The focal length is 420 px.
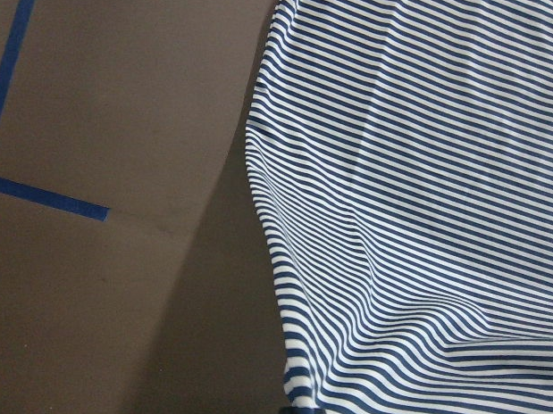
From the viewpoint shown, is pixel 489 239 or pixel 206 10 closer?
pixel 206 10

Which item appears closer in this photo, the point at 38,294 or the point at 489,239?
the point at 38,294

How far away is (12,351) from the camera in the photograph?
29.1 centimetres

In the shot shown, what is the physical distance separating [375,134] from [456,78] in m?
0.08

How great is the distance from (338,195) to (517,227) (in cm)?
14.5

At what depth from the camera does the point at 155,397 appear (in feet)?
0.97

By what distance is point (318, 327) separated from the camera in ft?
0.69

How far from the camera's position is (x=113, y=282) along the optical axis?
292 mm

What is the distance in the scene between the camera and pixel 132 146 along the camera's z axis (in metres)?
0.28

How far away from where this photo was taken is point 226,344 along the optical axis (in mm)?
297

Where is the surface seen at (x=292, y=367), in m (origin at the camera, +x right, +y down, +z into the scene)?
(0.006, 0.061, 0.156)

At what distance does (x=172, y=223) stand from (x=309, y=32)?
17.7 cm

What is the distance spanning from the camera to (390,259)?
0.997ft

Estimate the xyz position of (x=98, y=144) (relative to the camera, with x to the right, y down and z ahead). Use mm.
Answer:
(-122, -43, 286)

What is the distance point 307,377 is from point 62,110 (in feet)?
0.80

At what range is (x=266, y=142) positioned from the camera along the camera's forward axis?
0.990 ft

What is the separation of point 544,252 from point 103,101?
1.137ft

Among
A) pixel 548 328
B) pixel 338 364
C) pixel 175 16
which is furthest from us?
pixel 548 328

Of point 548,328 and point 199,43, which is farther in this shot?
point 548,328

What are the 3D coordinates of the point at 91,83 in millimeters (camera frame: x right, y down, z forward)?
(-126, -84, 282)

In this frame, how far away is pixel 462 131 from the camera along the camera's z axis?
326 millimetres

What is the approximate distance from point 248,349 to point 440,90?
0.808 feet

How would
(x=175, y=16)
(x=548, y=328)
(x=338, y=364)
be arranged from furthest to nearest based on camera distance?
(x=548, y=328) > (x=175, y=16) > (x=338, y=364)
